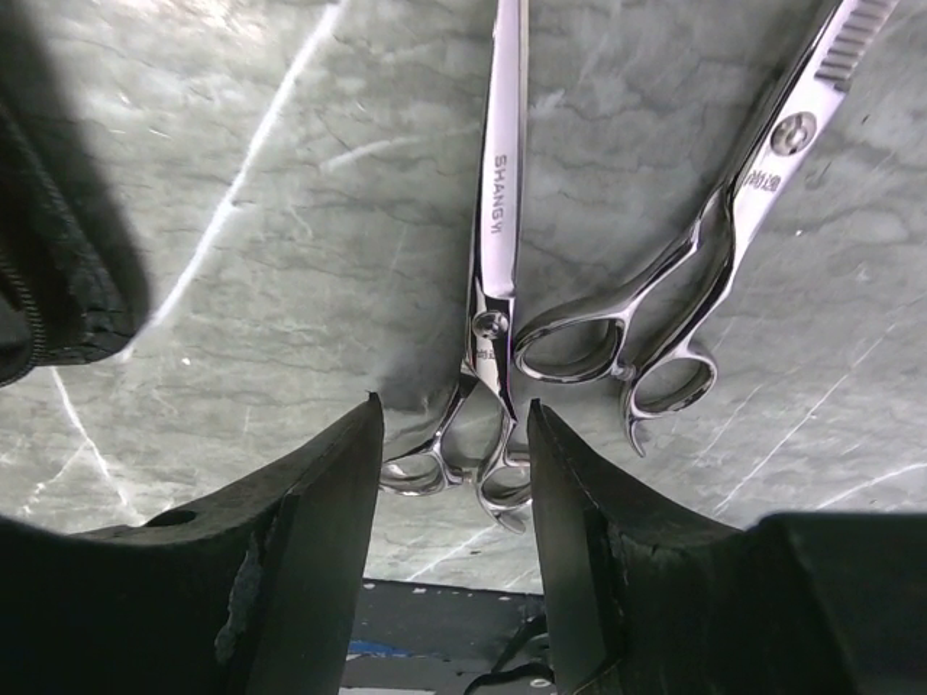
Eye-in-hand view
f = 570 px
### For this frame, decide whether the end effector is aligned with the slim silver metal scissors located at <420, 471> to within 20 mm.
No.

